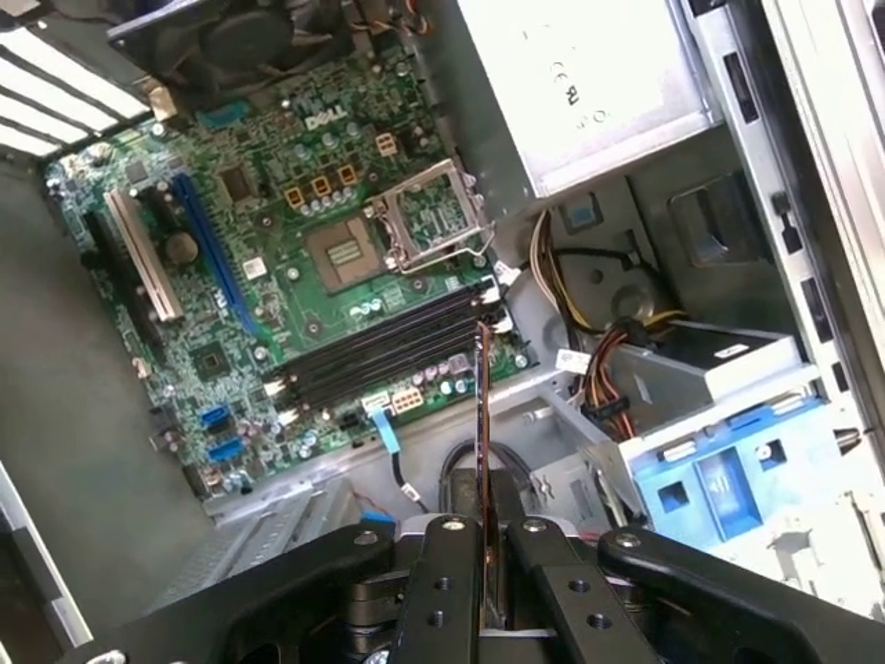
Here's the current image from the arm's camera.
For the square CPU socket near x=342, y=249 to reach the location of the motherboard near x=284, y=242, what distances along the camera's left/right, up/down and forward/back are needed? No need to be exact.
left: 4 centimeters, then up: 0 centimeters, then back: 0 centimeters
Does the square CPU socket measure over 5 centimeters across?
no
